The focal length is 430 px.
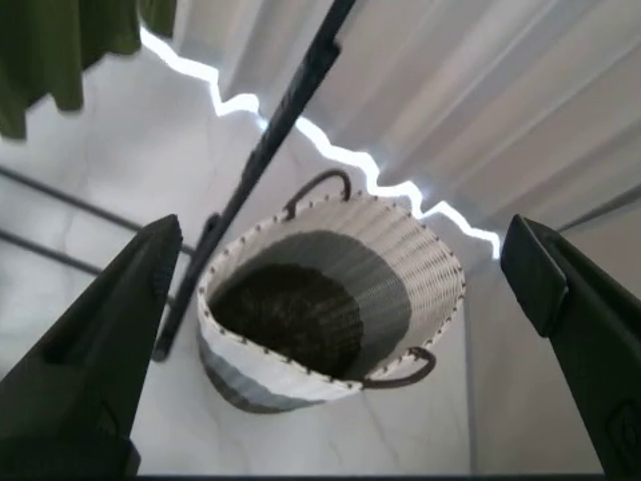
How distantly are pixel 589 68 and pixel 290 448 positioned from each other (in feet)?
3.947

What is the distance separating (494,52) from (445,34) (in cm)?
13.8

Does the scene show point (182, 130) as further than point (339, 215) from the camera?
Yes

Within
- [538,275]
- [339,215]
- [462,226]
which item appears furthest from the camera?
[462,226]

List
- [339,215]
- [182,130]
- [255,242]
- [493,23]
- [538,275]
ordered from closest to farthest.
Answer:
[538,275] < [255,242] < [339,215] < [493,23] < [182,130]

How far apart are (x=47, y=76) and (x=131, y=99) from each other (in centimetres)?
70.0

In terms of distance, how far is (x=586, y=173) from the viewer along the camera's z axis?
137.0 centimetres

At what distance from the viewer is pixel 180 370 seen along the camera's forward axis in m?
0.962

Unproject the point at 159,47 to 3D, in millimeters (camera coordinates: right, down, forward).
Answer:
(-509, -612, 1347)

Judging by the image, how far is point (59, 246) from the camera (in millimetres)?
965

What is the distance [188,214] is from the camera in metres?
1.156

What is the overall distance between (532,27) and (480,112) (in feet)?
0.888

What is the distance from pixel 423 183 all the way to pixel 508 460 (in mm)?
900

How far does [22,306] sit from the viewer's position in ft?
2.882

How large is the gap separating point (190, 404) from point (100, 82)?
92.4 cm

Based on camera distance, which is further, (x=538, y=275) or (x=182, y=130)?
(x=182, y=130)

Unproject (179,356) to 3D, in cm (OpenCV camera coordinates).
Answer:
(-32.1, 26.3, 97.3)

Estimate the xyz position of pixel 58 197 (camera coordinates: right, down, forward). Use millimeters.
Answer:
(-628, -104, 1012)

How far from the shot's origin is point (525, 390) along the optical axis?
1193 mm

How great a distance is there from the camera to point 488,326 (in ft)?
4.561

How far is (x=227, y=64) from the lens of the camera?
51.74 inches

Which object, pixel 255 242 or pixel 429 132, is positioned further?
pixel 429 132

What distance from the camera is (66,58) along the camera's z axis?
0.558 metres
